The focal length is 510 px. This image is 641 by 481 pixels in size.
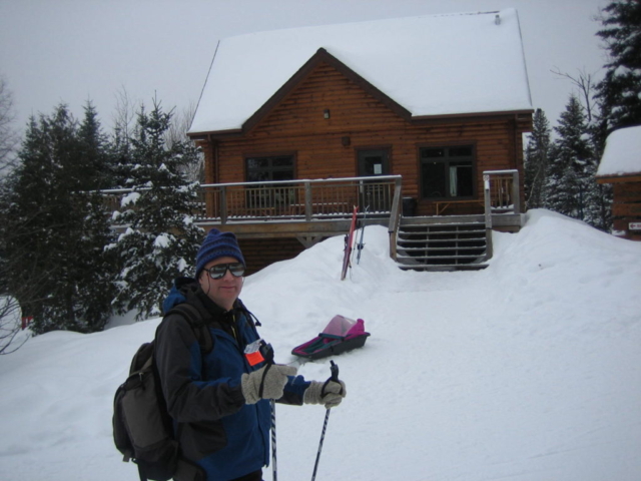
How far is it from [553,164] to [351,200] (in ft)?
84.6

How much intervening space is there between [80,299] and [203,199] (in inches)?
178

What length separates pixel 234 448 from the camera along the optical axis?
2094 millimetres

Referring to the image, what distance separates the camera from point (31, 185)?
13.8 meters

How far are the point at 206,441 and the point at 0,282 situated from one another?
7.18m

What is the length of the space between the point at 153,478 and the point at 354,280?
7.40 m

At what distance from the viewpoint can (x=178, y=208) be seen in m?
10.8

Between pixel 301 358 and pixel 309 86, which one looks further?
pixel 309 86

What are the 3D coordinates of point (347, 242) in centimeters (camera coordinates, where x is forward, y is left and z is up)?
(959, -50, -3)

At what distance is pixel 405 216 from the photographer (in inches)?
524

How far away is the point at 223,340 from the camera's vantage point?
220 cm

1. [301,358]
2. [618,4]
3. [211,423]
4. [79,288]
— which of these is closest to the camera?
[211,423]

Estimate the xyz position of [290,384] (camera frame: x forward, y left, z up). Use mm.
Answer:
(2463, 143, -698)

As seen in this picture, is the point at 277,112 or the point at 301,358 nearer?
the point at 301,358

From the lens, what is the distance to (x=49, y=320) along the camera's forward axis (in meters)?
13.5

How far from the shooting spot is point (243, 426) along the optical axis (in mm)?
2125

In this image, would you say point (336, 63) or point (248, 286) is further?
point (336, 63)

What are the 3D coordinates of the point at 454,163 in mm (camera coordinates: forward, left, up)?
(14711, -3876, 2221)

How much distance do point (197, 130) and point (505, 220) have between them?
371 inches

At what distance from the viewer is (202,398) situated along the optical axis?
1.91m

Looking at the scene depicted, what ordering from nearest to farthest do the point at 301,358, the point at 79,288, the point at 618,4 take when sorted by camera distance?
the point at 301,358 < the point at 79,288 < the point at 618,4

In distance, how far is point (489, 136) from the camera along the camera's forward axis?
14.4 m

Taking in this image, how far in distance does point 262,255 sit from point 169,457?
44.4 feet
